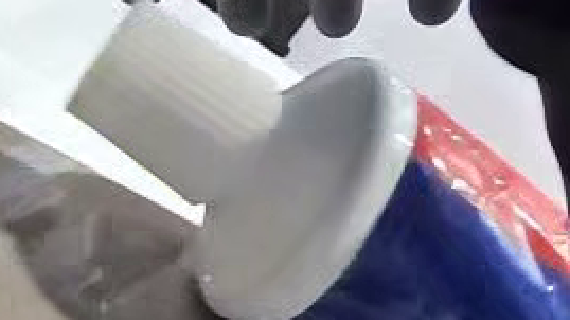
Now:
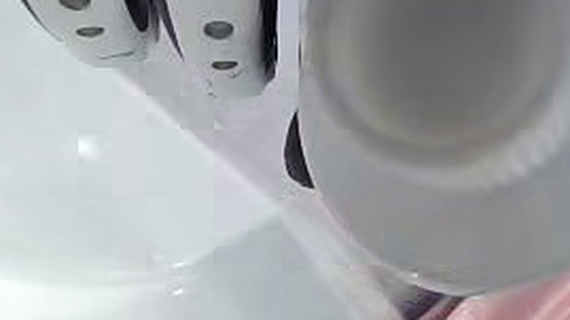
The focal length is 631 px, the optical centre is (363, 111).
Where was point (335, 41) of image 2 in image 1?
moved
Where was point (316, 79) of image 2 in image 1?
moved
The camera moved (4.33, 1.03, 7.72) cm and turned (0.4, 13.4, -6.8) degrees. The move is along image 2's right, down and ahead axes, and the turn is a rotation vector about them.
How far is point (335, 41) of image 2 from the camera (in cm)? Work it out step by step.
Same point in image 1: it moved, so can't triangulate
Depth ~ 6.8 cm
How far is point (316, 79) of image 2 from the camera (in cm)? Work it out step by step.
Same point in image 1: it moved, so can't triangulate
Depth ~ 7.2 cm
